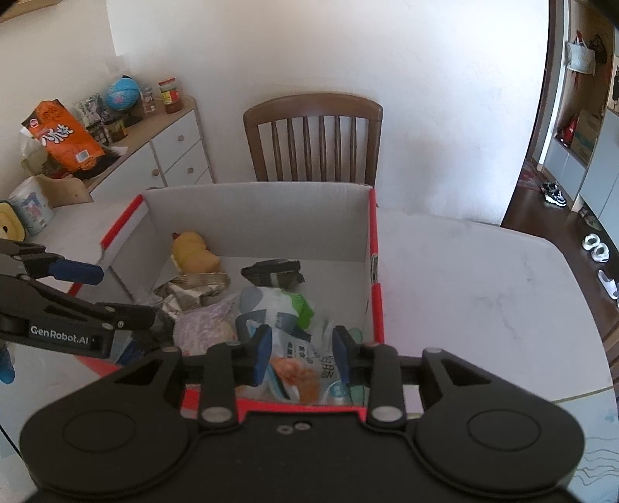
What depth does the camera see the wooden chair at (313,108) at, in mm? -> I'd say 828 mm.
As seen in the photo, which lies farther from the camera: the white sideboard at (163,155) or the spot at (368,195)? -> The more distant is the white sideboard at (163,155).
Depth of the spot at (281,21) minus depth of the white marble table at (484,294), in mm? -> It's 370 mm deeper.
